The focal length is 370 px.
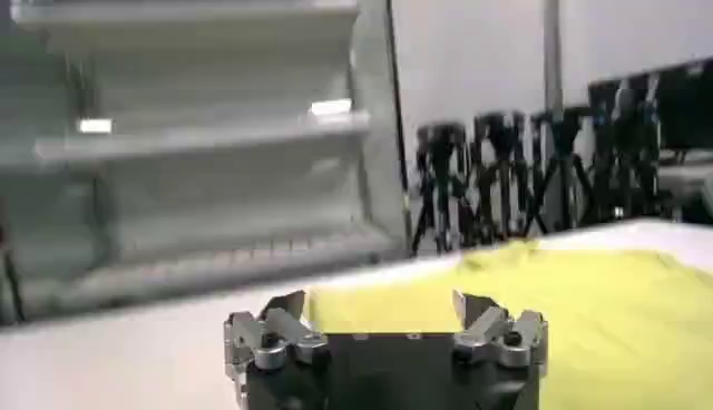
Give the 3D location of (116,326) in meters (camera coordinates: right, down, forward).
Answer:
(-0.268, 0.130, 0.405)

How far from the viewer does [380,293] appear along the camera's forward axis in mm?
445

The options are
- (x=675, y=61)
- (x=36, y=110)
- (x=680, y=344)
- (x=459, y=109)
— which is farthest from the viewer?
(x=675, y=61)

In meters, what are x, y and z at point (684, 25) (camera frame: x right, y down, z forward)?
(1.752, -0.988, 1.965)

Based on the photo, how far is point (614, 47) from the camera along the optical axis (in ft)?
6.190

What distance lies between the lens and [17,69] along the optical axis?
33.43 inches

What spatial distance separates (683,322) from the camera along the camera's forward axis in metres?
0.335

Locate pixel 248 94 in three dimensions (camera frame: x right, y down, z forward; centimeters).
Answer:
(-30.8, -32.7, 104.0)

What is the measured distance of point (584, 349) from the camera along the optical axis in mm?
302

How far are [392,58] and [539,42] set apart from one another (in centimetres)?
123.0

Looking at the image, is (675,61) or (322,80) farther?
(675,61)

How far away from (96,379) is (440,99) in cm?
162.9

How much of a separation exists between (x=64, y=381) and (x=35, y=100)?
33.59 inches

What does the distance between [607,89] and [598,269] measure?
5.753 ft

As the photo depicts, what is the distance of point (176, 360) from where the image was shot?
335 millimetres

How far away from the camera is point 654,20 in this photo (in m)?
1.918

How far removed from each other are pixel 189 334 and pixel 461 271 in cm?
34.2

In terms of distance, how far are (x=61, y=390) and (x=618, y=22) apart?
8.151 ft

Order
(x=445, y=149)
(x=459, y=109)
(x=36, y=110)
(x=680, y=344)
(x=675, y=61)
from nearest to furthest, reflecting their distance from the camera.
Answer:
(x=680, y=344) → (x=36, y=110) → (x=445, y=149) → (x=459, y=109) → (x=675, y=61)

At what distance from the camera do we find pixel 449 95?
169.1 cm

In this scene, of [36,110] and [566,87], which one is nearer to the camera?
[36,110]

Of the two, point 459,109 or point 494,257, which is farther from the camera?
point 459,109

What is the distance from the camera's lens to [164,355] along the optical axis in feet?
1.124
